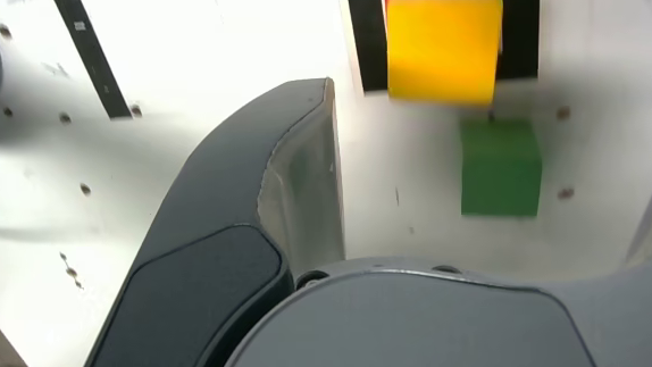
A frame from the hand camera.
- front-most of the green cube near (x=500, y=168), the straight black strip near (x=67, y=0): The green cube
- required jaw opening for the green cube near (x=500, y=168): 4.0 centimetres
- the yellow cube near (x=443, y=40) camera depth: 16.3 centimetres
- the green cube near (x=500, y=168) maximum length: 5.7 centimetres
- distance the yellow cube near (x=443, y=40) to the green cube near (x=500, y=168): 9.7 centimetres
